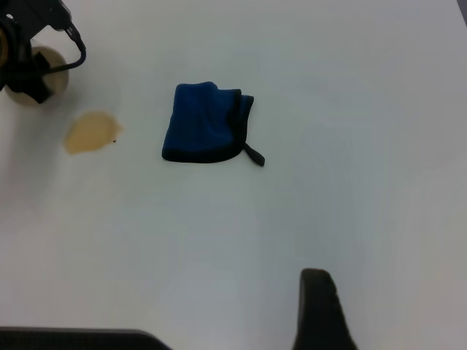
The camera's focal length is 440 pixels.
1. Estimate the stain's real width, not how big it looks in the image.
Around 3.0 inches, I'd say.
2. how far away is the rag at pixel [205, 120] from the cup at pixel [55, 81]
Looks like 8.2 inches.
